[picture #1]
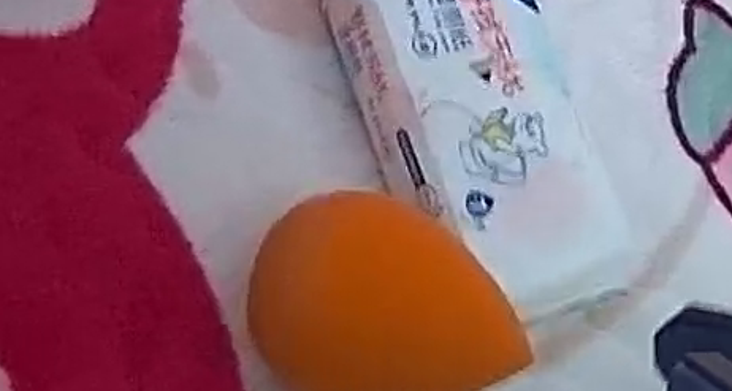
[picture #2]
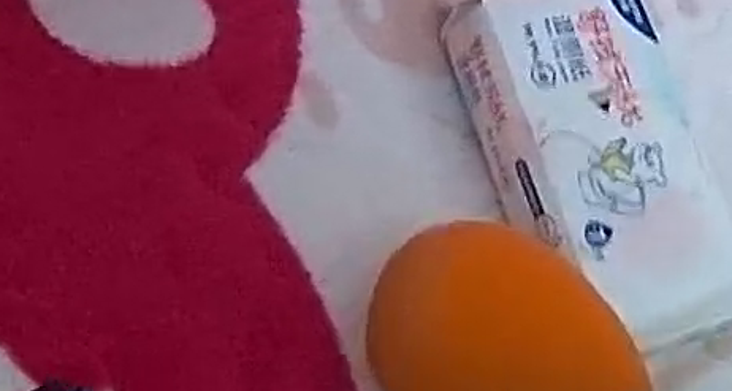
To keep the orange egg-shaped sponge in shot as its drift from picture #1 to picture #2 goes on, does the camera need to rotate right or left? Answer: right
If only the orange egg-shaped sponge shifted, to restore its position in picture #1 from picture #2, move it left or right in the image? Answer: left
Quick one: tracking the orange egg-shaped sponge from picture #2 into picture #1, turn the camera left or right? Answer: left
